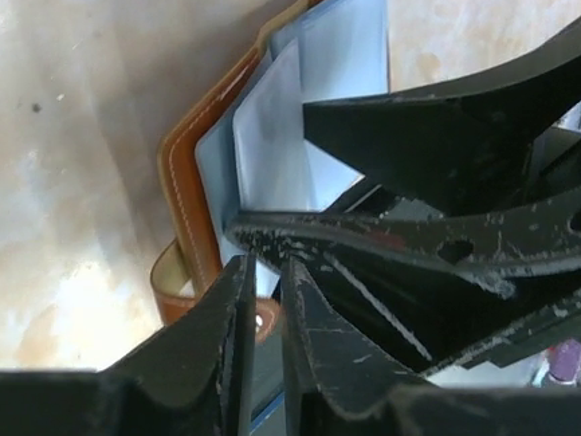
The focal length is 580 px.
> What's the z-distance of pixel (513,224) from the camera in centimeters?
14.5
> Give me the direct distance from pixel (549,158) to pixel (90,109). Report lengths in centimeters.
15.4
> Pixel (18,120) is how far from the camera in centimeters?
15.7
